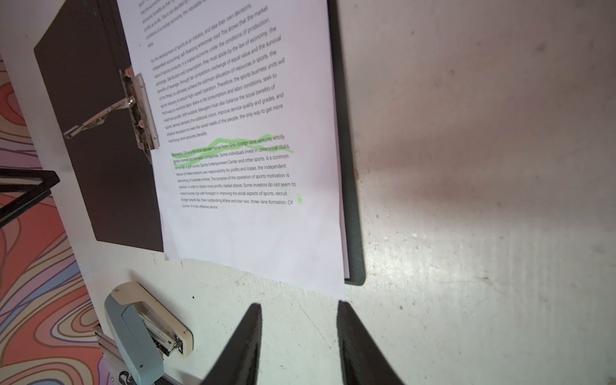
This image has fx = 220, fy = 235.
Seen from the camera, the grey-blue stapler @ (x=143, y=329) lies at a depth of 301 millimetres.
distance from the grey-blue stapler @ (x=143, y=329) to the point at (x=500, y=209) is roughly 407 millimetres
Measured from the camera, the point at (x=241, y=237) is 205 millimetres away.
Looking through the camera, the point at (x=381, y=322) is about 156 millimetres away.
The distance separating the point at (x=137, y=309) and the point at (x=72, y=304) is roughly 402 millimetres.
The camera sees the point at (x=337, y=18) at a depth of 125 millimetres.
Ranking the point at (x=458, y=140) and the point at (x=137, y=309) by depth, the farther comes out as the point at (x=137, y=309).
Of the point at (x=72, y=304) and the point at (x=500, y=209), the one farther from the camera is the point at (x=72, y=304).
